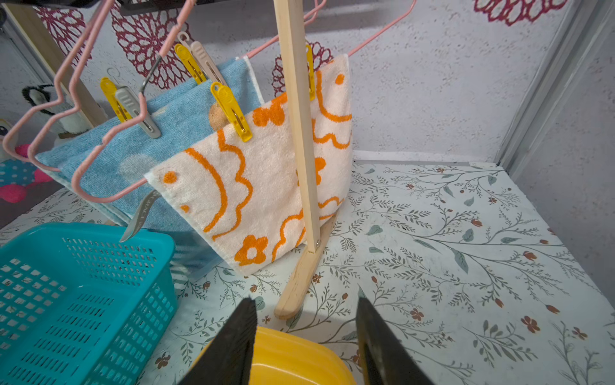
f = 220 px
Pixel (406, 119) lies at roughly 50.8 centimetres from the camera.
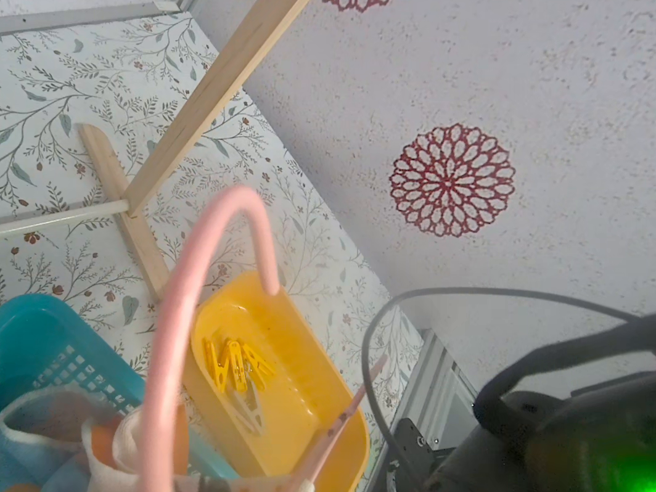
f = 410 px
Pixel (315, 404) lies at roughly 53.2 centimetres from the camera.
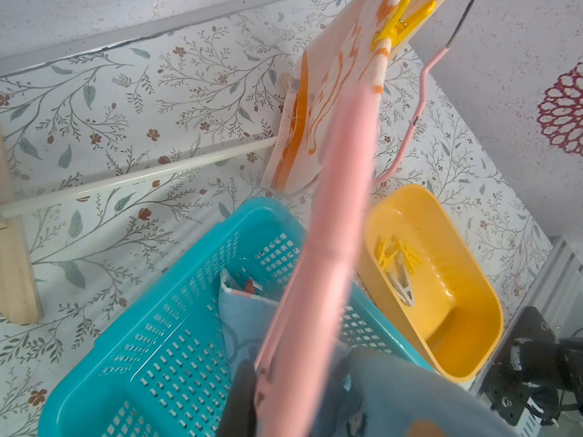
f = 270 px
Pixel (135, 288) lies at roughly 30.9 centimetres from the camera.
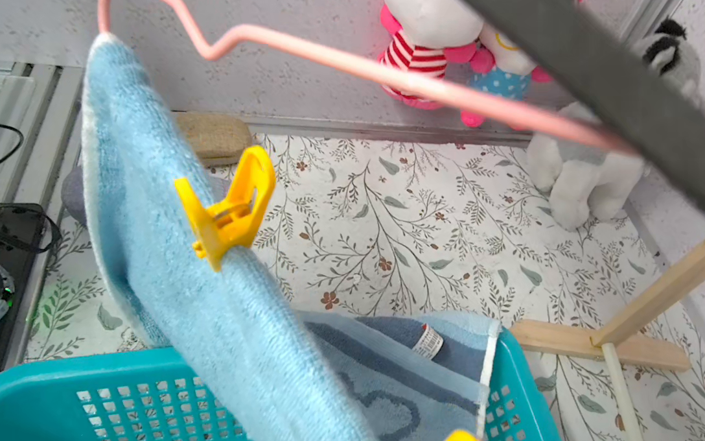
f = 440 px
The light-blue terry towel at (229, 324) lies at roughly 15.4 centimetres from the camera.
